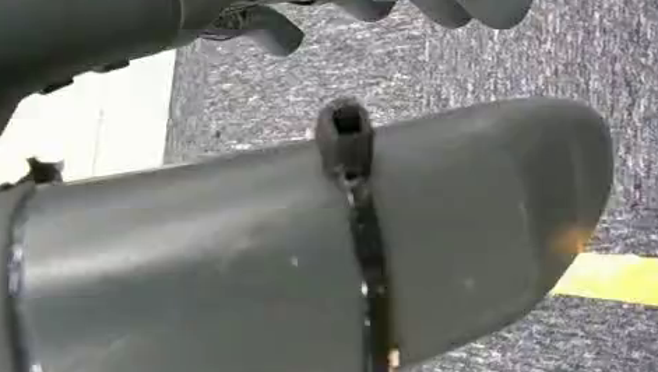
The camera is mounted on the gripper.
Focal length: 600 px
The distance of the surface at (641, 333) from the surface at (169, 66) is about ninety centimetres.
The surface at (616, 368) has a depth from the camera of fifty-three centimetres.
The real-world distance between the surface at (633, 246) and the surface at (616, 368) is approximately eleven centimetres.
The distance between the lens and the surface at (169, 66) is one hundred eleven centimetres.
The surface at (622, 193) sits fifty-four centimetres from the camera.
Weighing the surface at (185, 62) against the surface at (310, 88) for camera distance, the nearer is the surface at (310, 88).
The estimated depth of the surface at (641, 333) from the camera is fifty-two centimetres.
